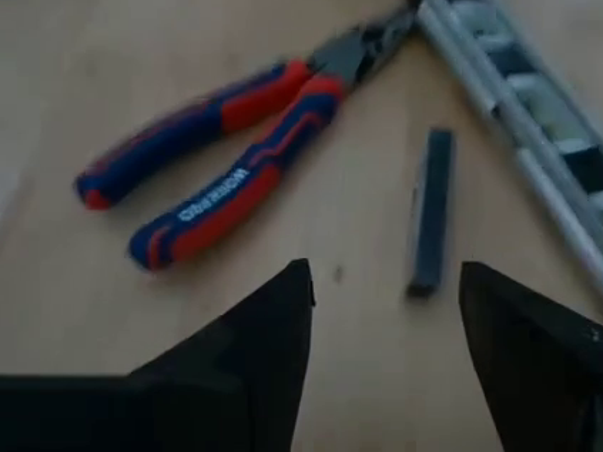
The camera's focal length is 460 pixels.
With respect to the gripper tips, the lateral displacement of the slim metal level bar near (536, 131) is 7.0 cm right.
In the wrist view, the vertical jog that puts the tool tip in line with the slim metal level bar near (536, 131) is 1.4 cm up.
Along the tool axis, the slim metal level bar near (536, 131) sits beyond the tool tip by 9.1 cm.
